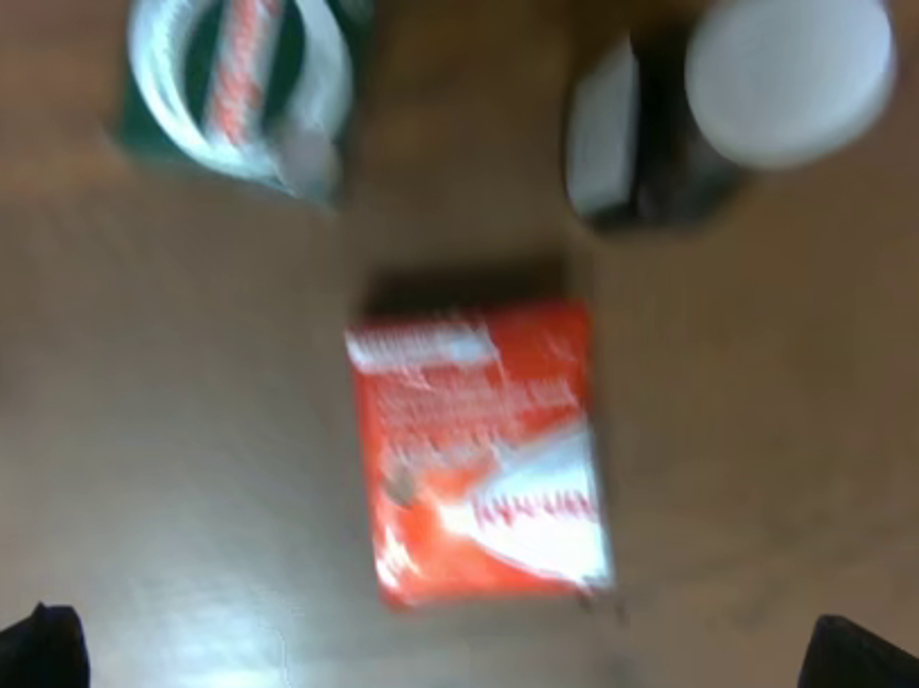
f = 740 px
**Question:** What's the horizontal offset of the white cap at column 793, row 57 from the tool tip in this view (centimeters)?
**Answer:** Right by 6.1 cm

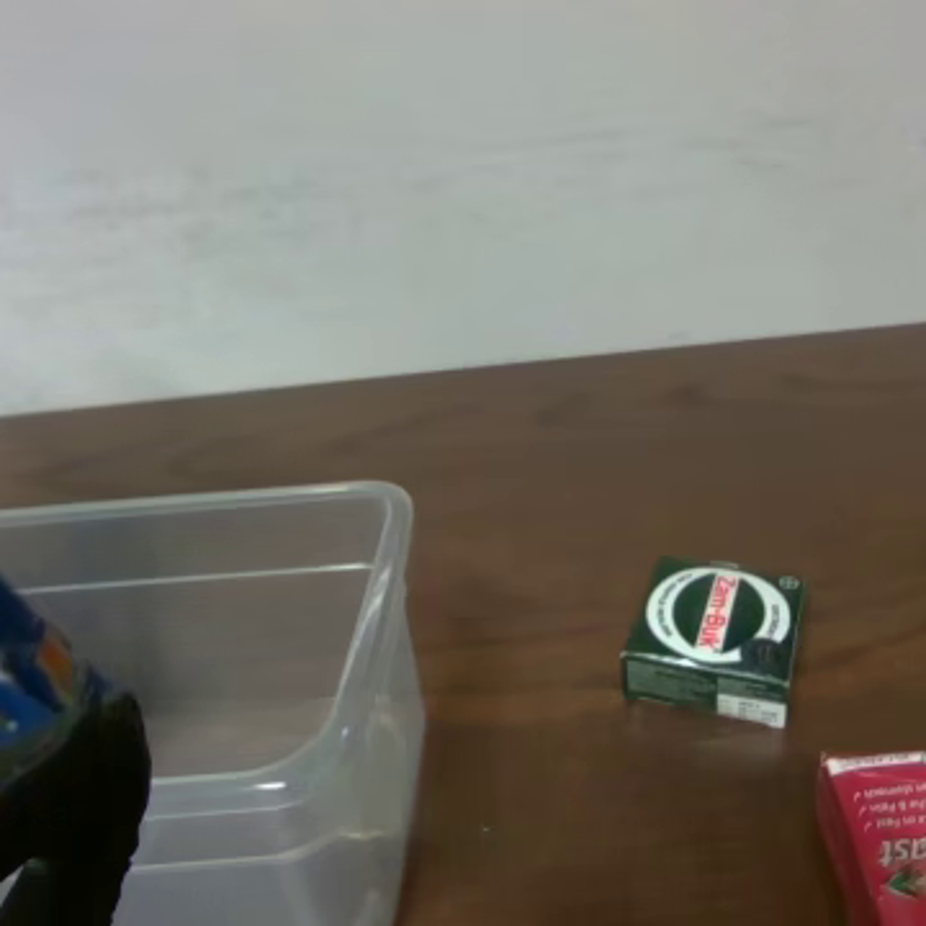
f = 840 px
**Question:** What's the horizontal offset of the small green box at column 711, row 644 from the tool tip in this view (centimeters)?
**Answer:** Right by 5.6 cm

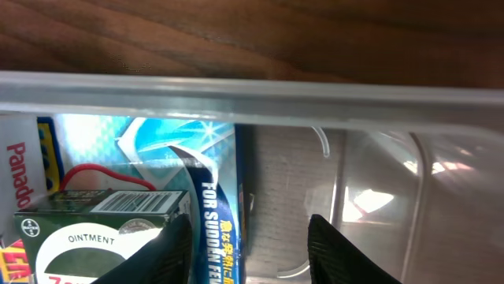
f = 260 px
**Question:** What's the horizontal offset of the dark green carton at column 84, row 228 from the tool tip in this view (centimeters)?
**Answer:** Left by 6.8 cm

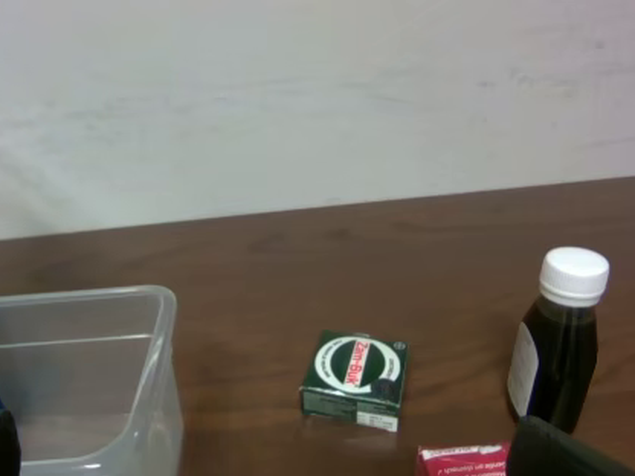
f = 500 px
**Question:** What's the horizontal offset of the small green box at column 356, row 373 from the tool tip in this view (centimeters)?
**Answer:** Right by 5.9 cm

